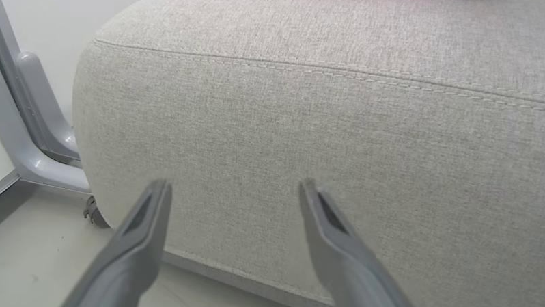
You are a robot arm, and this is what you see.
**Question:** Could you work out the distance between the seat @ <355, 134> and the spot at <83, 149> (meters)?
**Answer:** 0.266 m

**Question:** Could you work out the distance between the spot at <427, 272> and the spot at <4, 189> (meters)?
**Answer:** 0.609 m

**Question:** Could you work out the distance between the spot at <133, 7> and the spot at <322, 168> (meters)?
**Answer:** 0.254 m

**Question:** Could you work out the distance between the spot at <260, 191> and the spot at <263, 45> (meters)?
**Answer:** 0.110 m

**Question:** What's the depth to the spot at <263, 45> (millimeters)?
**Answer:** 246 mm

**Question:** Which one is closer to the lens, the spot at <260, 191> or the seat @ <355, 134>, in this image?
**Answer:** the seat @ <355, 134>

